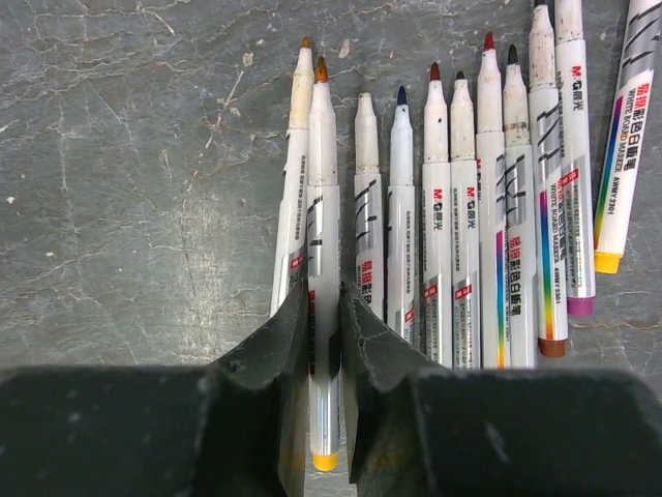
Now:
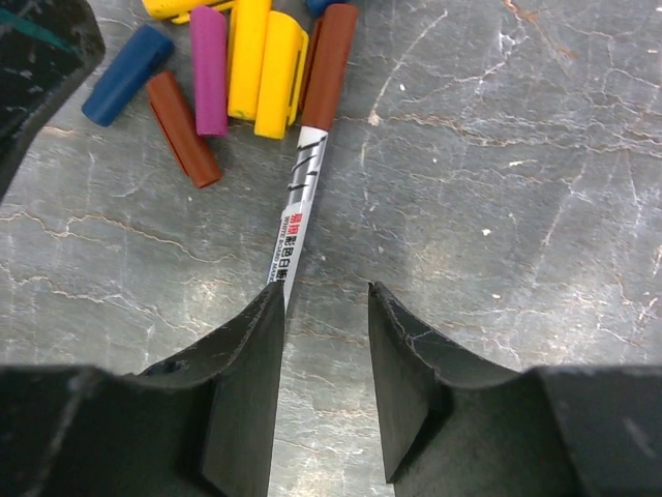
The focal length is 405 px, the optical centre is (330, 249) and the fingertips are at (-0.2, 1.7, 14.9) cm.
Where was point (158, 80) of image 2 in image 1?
out of view
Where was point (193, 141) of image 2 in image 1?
out of view
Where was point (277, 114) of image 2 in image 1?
out of view
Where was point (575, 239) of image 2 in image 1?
[88, 175]
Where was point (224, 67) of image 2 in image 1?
out of view
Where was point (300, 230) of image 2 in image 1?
out of view
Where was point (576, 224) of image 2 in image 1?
[81, 161]
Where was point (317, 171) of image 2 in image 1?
out of view
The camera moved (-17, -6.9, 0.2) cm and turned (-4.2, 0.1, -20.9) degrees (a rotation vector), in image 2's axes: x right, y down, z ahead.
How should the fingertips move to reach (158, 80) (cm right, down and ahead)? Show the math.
In image 1: out of view, so can't triangulate
Estimated depth ≈ 14.3 cm
Right of the camera = (x - centre x) * depth / focal length = (158 - 330) * 14.3 / 405 = -6.1 cm
Down from the camera = (y - centre y) * depth / focal length = (80 - 249) * 14.3 / 405 = -6.0 cm
From the fingertips = (right, down, depth) - fingertips = (-6.1, -6.0, 14.3) - (-0.2, 1.7, 14.9) = (-5.9, -7.7, -0.6) cm
Between the fingers? no
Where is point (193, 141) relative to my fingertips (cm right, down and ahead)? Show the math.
In image 1: out of view, so can't triangulate
Estimated depth ≈ 14.7 cm
Right of the camera = (x - centre x) * depth / focal length = (193 - 330) * 14.7 / 405 = -5.0 cm
Down from the camera = (y - centre y) * depth / focal length = (141 - 249) * 14.7 / 405 = -3.9 cm
From the fingertips = (right, down, depth) - fingertips = (-5.0, -3.9, 14.7) - (-0.2, 1.7, 14.9) = (-4.8, -5.6, -0.2) cm
Between the fingers? no
